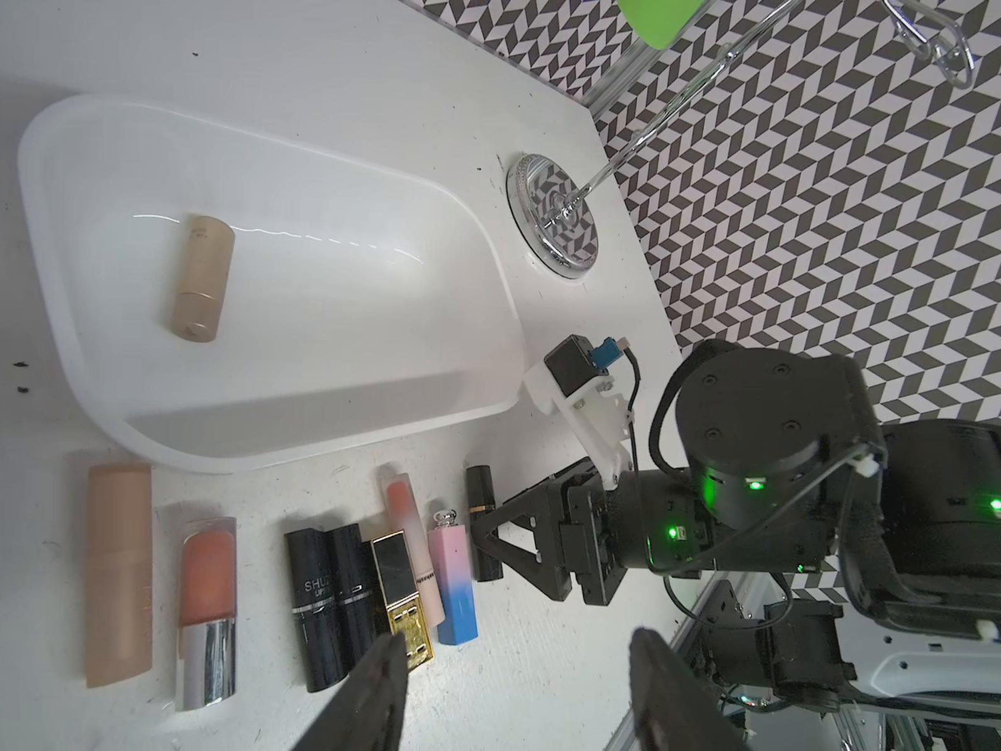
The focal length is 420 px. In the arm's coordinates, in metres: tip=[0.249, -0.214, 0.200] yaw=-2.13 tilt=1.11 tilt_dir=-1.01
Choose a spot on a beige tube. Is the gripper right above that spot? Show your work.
Beige tube: at (118, 489)
Spot straight below the gripper: (264, 636)
Gap right in the picture ~ -0.078 m
Gap up in the picture ~ 0.055 m
Picture right, in the arm's axes = (cos(yaw), sin(yaw)) = (cos(-2.13), sin(-2.13)) = (-0.531, -0.848)
Picture up, in the arm's axes = (-sin(yaw), cos(yaw)) = (0.848, -0.531)
Move = gap right * picture right + gap up * picture up = -0.078 * (-0.531, -0.848) + 0.055 * (0.848, -0.531) = (0.088, 0.037) m
Goal = tip + move = (0.249, -0.214) + (0.088, 0.037) = (0.337, -0.177) m
Distance to move = sqrt(0.088**2 + 0.037**2) = 0.095 m
Lined up (within 0.02 m)? 0.095 >= 0.02, so no
